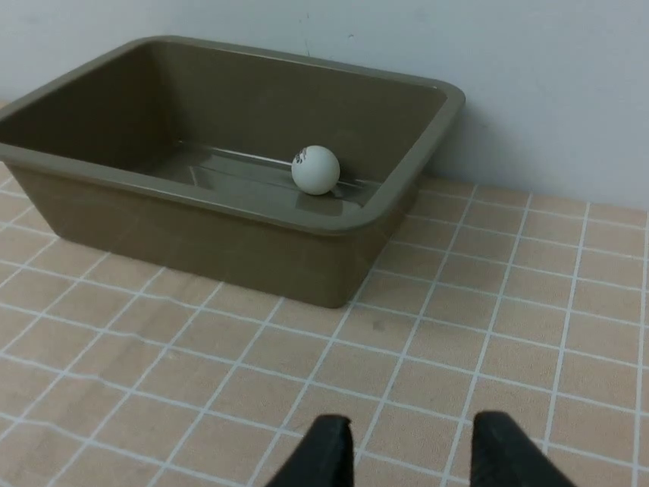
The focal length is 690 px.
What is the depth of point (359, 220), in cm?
39.1
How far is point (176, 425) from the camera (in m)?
0.39
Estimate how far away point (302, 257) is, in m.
0.43
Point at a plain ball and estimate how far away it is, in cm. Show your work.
Location: (313, 164)
Endpoints: (298, 153), (333, 188)
Apparent size = √((333 - 298)² + (188 - 153)²) = 49 px
Actual size ≈ 4.0 cm
Depth = focal length · actual size / apparent size = 690 · 4.0 / 49 = 56.3 cm
